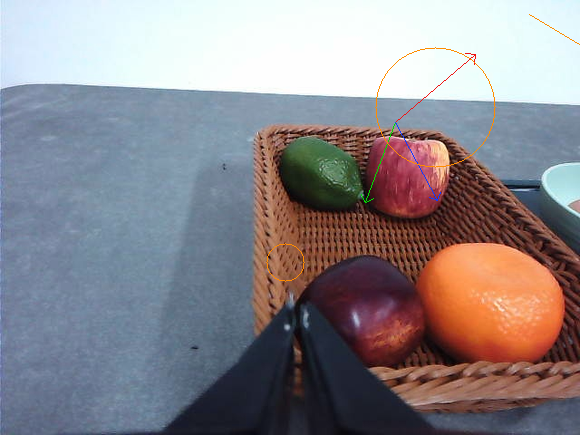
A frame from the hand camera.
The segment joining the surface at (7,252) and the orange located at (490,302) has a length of thirty-four centimetres.
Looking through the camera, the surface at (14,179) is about forty-one centimetres away.
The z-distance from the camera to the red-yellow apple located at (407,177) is thirty-three centimetres.
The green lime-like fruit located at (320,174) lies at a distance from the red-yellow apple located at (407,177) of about seven centimetres.
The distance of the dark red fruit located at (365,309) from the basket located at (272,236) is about seven centimetres.
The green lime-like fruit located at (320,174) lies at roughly thirty-five centimetres from the camera.
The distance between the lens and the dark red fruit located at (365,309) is twenty centimetres.
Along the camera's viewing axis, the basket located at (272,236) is twenty-five centimetres out.
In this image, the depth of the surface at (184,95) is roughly sixty-seven centimetres.
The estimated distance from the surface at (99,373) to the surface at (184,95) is fifty-two centimetres.
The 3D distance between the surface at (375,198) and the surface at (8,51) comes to sixty-three centimetres.
